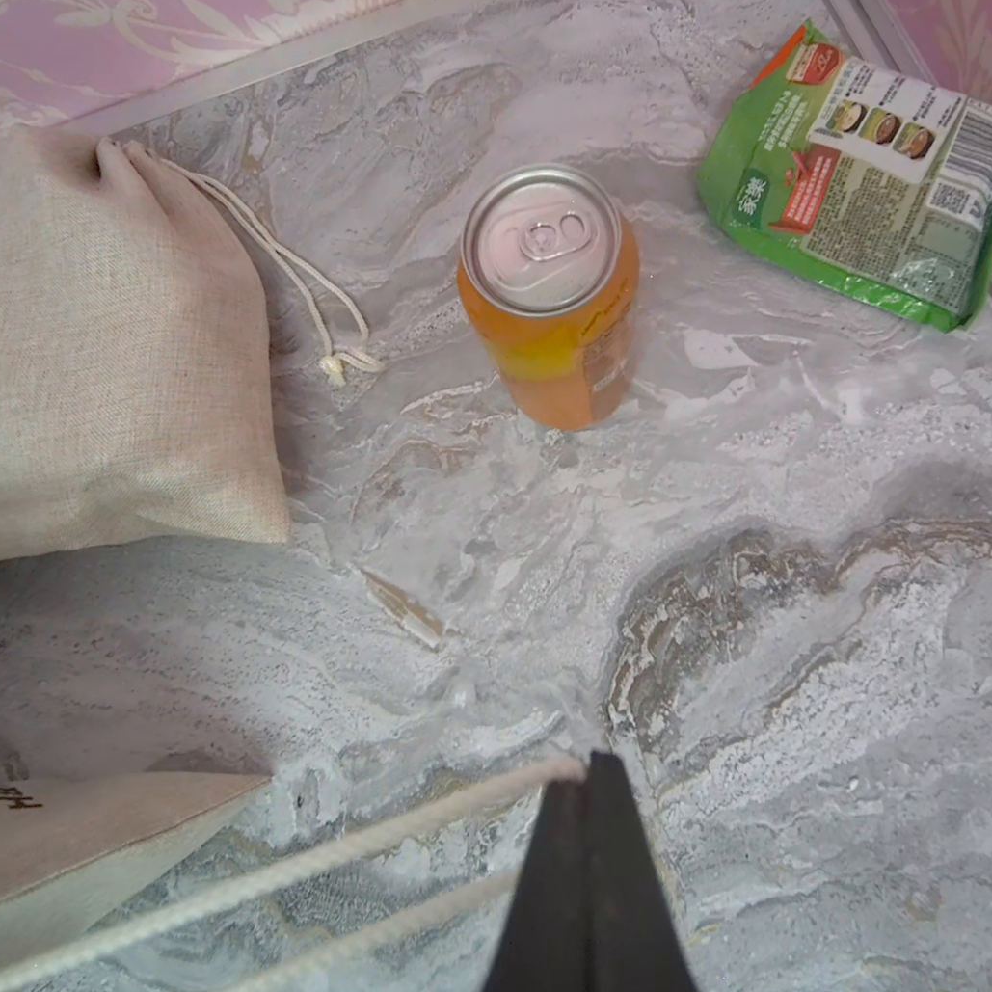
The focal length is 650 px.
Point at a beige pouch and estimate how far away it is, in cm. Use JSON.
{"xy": [67, 382], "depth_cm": 26.6}
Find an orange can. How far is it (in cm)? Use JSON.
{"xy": [549, 274], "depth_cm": 21.3}
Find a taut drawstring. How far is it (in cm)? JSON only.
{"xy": [342, 358], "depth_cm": 33.3}
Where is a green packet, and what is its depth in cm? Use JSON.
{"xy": [857, 174], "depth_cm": 32.1}
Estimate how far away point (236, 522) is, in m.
0.277
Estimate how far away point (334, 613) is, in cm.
30.4
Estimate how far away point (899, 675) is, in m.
0.282
